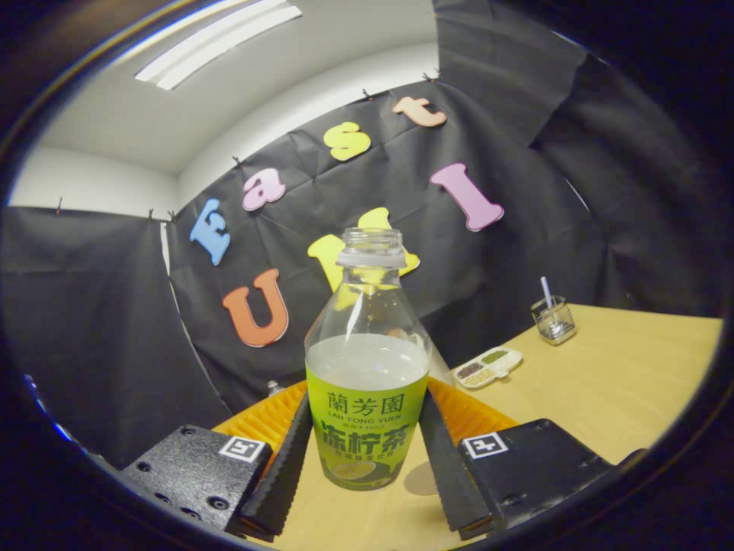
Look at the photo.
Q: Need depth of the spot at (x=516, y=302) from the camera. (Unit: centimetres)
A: 70.1 centimetres
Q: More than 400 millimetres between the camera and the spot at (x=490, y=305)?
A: Yes
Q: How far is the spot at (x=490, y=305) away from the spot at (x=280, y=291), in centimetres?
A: 76.4 centimetres
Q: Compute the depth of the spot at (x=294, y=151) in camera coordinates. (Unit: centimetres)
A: 99.9 centimetres
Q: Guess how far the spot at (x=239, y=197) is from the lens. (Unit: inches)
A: 41.5 inches
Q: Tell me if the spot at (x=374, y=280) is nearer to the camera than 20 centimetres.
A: Yes
